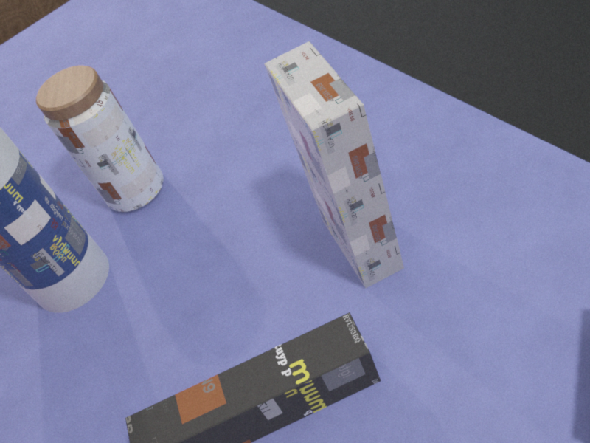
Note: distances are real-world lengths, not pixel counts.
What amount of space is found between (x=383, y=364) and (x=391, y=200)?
0.525 feet

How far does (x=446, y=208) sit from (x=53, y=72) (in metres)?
0.591

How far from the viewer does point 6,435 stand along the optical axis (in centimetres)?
53.9

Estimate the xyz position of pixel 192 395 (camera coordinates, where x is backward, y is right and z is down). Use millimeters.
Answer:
(-462, -72, 123)

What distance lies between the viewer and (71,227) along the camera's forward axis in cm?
57.5

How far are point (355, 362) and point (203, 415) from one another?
0.111 metres

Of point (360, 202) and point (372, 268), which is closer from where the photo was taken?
point (360, 202)

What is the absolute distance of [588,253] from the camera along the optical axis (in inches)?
19.72

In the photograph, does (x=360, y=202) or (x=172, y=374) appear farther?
(x=172, y=374)

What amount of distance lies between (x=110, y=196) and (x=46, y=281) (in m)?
0.113

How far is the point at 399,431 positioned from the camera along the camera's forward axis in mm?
454

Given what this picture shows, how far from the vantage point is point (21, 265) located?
0.551 metres

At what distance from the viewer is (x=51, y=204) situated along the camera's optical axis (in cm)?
55.0

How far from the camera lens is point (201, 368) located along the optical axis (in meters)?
0.529

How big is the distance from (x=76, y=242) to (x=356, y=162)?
281 mm

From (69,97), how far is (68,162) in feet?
0.652

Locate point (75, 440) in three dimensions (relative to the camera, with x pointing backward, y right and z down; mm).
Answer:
(-519, -174, 173)

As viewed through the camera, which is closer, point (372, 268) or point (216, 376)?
point (216, 376)

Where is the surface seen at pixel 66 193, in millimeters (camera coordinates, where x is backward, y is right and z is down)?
(-716, -251, -30)

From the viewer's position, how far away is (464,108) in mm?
633

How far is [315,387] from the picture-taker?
0.454 m
